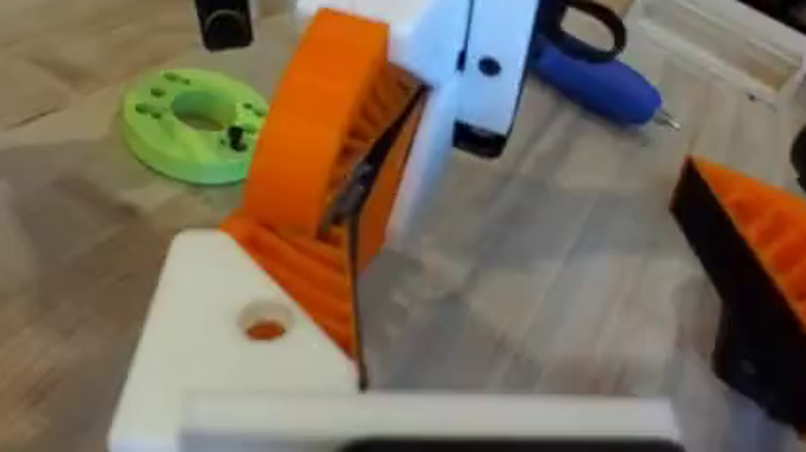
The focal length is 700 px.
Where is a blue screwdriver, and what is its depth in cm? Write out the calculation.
Pixel: (605, 87)
Edge pixels: (597, 112), (621, 64)
Span in pixels = sqrt((621 - 597)^2 + (112 - 64)^2) = 54 px
Physical span ≈ 4.5 cm
Depth = focal length * physical span / span in pixels = 700 * 4.5 / 54 = 58.3 cm
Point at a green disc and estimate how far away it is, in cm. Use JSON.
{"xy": [194, 113], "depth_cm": 43.6}
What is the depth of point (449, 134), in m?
0.27
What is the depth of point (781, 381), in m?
0.13
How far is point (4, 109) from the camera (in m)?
0.40
